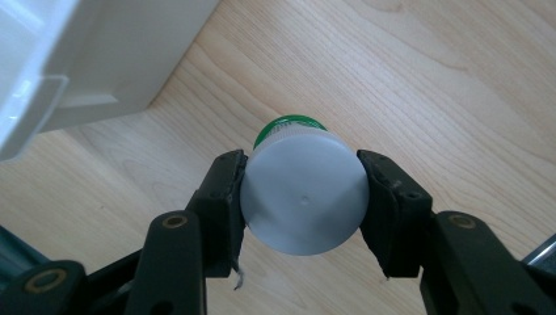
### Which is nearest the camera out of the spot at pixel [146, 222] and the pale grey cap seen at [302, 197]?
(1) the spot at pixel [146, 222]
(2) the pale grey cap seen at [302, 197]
2

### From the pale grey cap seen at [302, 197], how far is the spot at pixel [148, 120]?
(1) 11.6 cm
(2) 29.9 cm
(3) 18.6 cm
3

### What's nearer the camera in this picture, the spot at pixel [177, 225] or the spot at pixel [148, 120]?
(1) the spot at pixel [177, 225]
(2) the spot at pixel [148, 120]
1

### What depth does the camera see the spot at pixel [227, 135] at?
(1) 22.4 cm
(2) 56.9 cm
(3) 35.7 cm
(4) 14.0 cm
1

